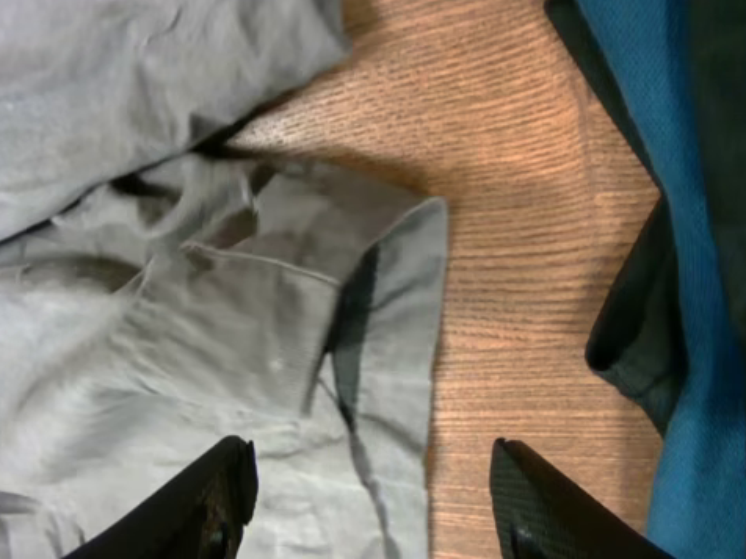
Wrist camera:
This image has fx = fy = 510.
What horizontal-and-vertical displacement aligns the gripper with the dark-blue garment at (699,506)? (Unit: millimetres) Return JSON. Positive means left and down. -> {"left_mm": -96, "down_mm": 52}
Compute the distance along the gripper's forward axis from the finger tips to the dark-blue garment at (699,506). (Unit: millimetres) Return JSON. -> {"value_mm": 35}
